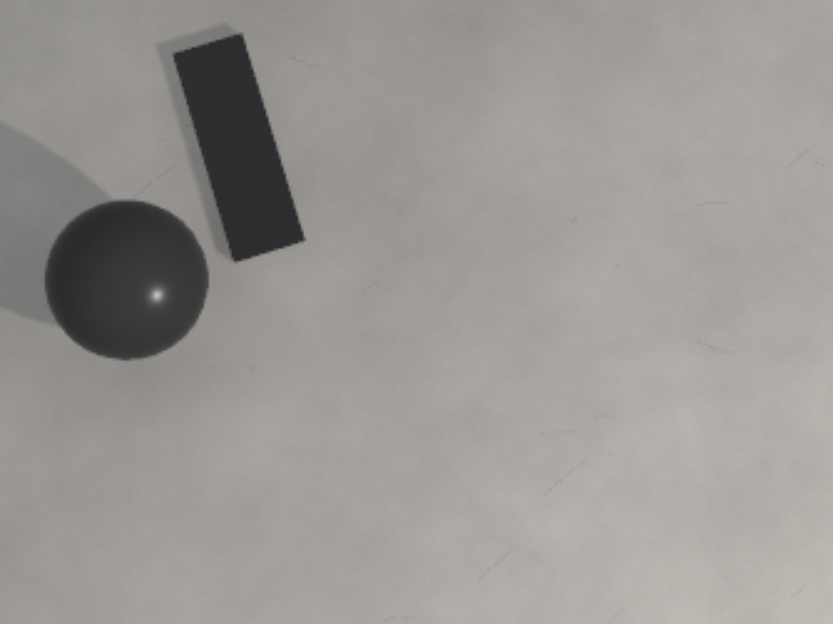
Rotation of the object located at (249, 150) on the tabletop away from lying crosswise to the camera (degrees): 73
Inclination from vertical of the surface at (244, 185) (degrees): 90
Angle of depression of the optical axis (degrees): 73
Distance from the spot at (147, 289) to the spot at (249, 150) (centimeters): 9
